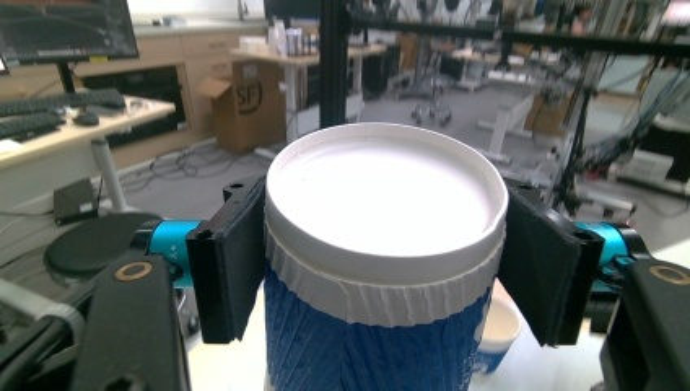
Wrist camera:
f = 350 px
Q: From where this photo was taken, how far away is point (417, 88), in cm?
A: 390.7 cm
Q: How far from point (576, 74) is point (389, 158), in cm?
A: 172.7 cm
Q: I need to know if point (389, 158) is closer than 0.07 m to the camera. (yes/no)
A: No
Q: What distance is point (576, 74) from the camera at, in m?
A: 1.464 m
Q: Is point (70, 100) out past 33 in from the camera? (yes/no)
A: Yes
